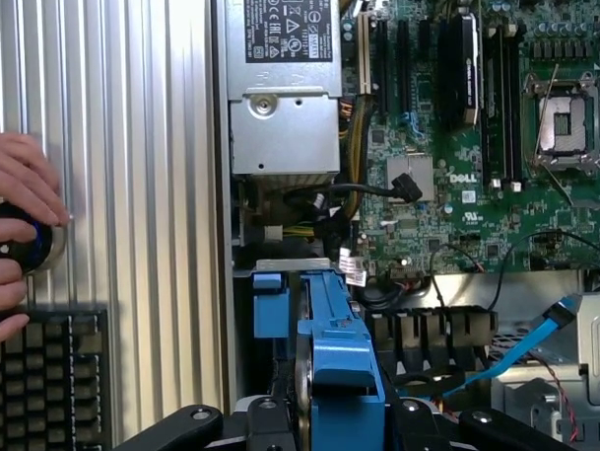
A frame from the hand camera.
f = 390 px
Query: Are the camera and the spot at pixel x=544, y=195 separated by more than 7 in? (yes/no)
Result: yes
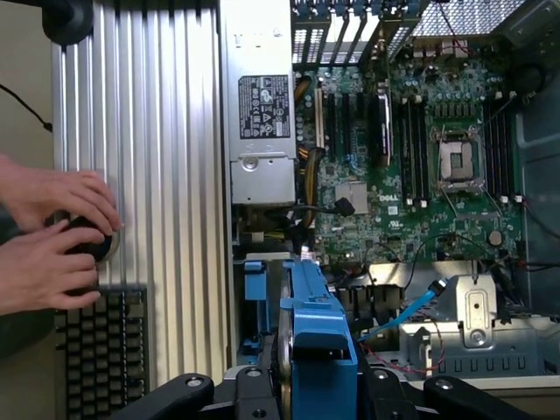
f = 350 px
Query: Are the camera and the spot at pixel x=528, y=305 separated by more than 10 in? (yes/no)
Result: yes
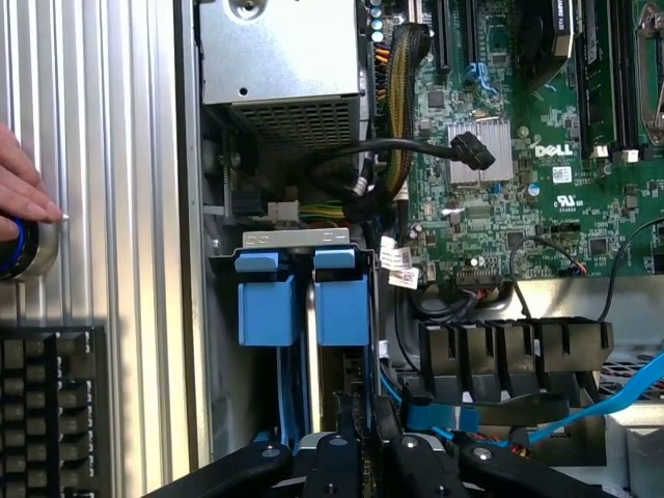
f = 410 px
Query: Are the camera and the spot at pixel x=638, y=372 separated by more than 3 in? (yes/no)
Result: yes
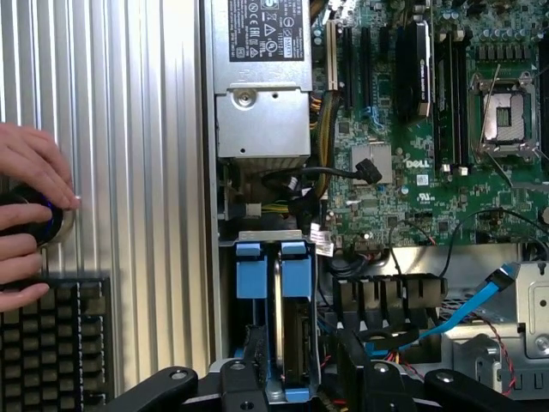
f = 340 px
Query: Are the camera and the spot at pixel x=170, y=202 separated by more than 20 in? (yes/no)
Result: no
